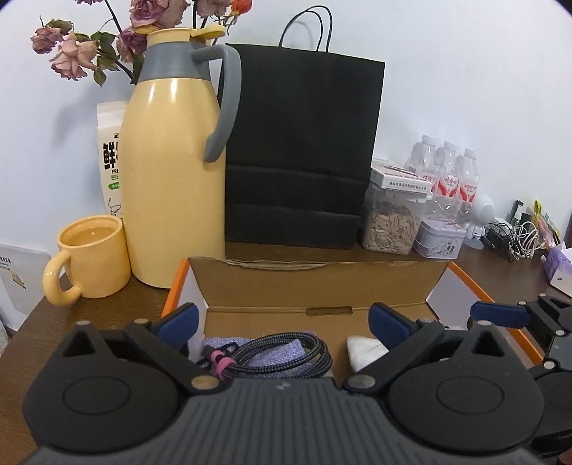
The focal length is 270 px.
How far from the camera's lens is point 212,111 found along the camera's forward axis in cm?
26.6

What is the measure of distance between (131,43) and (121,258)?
283mm

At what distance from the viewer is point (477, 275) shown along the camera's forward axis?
0.42 metres

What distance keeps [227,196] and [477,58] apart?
66.7 cm

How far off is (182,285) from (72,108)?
560 mm

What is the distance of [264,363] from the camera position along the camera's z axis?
0.18 metres

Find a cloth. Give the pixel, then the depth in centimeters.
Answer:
[269,357], 19.0 centimeters

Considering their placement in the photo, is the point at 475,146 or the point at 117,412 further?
the point at 475,146

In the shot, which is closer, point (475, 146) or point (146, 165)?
point (146, 165)

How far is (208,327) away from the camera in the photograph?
26.6 cm

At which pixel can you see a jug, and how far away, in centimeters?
(172, 172), 25.9 centimeters

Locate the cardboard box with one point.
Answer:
(322, 286)

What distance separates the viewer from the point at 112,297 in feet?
0.93

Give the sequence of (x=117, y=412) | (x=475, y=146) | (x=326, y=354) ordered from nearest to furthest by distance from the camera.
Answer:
1. (x=117, y=412)
2. (x=326, y=354)
3. (x=475, y=146)

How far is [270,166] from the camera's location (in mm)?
413

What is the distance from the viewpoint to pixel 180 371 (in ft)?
0.21

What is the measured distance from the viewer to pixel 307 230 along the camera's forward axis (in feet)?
1.49

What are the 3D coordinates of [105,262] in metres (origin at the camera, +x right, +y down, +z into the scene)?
(-0.214, 0.028, 0.268)

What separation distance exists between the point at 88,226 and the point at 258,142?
28.6cm

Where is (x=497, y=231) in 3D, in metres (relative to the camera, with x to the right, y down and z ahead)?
(0.563, -0.020, 0.540)
